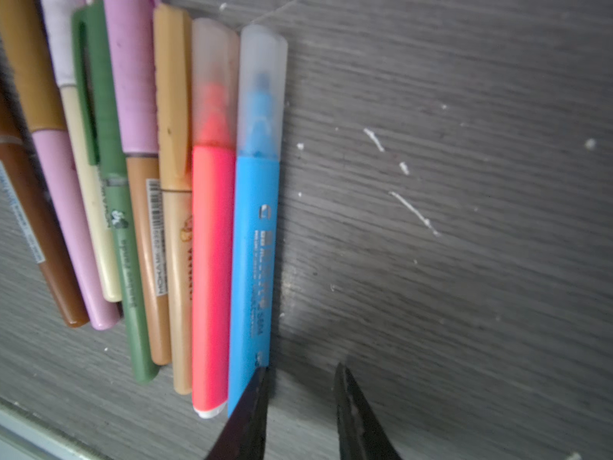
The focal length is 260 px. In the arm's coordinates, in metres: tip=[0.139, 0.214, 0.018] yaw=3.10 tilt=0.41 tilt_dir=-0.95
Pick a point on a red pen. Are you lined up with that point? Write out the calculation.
Red pen: pixel (213, 259)
Going straight down, the gripper lands at: (308, 363)
Gap right in the image ≈ -0.030 m
Gap up in the image ≈ 0.043 m
Image right, in the arm's axes = (cos(yaw), sin(yaw)) = (cos(3.10), sin(3.10)) = (-0.999, 0.042)
Image up, in the arm's axes = (-sin(yaw), cos(yaw)) = (-0.042, -0.999)
Move = gap right × image right + gap up × image up = -0.030 × (-0.999, 0.042) + 0.043 × (-0.042, -0.999) = (0.028, -0.044) m
New position = tip + move = (0.139, 0.214) + (0.028, -0.044) = (0.167, 0.170) m
Length of the move = √(0.028² + (-0.044)²) = 0.052 m
Lined up (within 0.02 m)? 0.052 ≥ 0.02, so no
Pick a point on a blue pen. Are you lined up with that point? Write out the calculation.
Blue pen: pixel (255, 239)
Going straight down, the gripper lands at: (308, 363)
Gap right in the image ≈ -0.015 m
Gap up in the image ≈ 0.049 m
Image right, in the arm's axes = (cos(yaw), sin(yaw)) = (cos(3.10), sin(3.10)) = (-0.999, 0.042)
Image up, in the arm's axes = (-sin(yaw), cos(yaw)) = (-0.042, -0.999)
Move = gap right × image right + gap up × image up = -0.015 × (-0.999, 0.042) + 0.049 × (-0.042, -0.999) = (0.013, -0.050) m
New position = tip + move = (0.139, 0.214) + (0.013, -0.050) = (0.152, 0.164) m
Length of the move = √(0.013² + (-0.050)²) = 0.052 m
Lined up (within 0.02 m)? 0.052 ≥ 0.02, so no
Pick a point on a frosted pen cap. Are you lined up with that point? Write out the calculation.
Frosted pen cap: pixel (263, 87)
Going straight down, the gripper lands at: (308, 363)
Gap right in the image ≈ -0.012 m
Gap up in the image ≈ 0.095 m
Image right, in the arm's axes = (cos(yaw), sin(yaw)) = (cos(3.10), sin(3.10)) = (-0.999, 0.042)
Image up, in the arm's axes = (-sin(yaw), cos(yaw)) = (-0.042, -0.999)
Move = gap right × image right + gap up × image up = -0.012 × (-0.999, 0.042) + 0.095 × (-0.042, -0.999) = (0.008, -0.095) m
New position = tip + move = (0.139, 0.214) + (0.008, -0.095) = (0.147, 0.119) m
Length of the move = √(0.008² + (-0.095)²) = 0.095 m
Lined up (within 0.02 m)? 0.095 ≥ 0.02, so no
